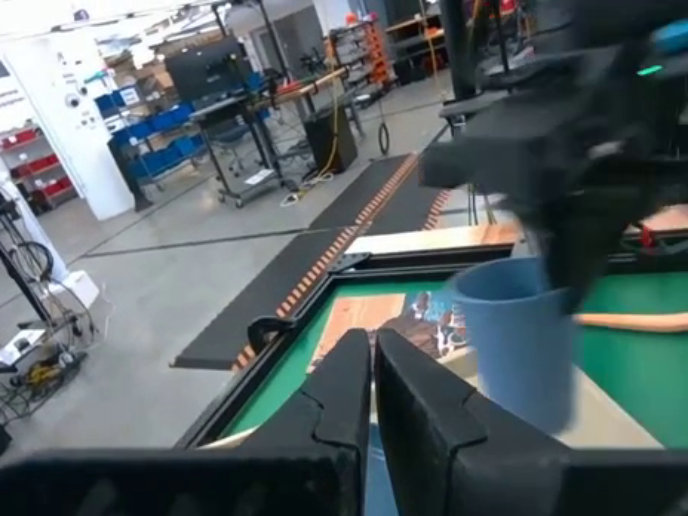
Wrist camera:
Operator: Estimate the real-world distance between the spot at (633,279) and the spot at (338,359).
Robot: Measured in 3D, the distance from the spot at (633,279) to the spot at (338,359) is 605 mm.
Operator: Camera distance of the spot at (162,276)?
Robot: The spot at (162,276) is at a depth of 3543 mm.
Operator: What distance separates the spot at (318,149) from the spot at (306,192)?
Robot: A string stretched from the spot at (318,149) to the spot at (306,192) would measure 441 mm.
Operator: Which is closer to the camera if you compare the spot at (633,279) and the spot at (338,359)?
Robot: Measured from the camera, the closer of the spot at (633,279) and the spot at (338,359) is the spot at (338,359).
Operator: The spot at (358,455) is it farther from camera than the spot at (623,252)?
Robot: no
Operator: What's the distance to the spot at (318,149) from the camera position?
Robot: In this image, the depth of the spot at (318,149) is roughly 4410 mm.
